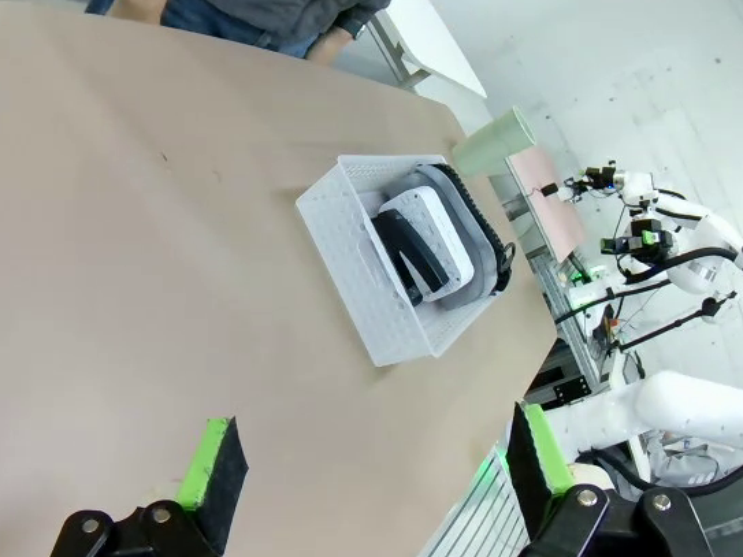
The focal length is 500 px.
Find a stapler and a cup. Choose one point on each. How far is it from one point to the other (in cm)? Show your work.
Stapler: at (407, 248), depth ≈ 58.8 cm
Cup: at (490, 145), depth ≈ 92.3 cm
Difference across the image ≈ 31.0 cm
Depth difference = 92.3 - 58.8 = 33.5 cm
Distance = √(difference across the image² + depth difference²) = √(31.0² + 33.5²) = 45.6 cm
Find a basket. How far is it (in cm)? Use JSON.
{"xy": [359, 279], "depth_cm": 48.5}
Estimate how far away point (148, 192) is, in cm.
37.2
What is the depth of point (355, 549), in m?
0.377
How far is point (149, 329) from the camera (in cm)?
32.8
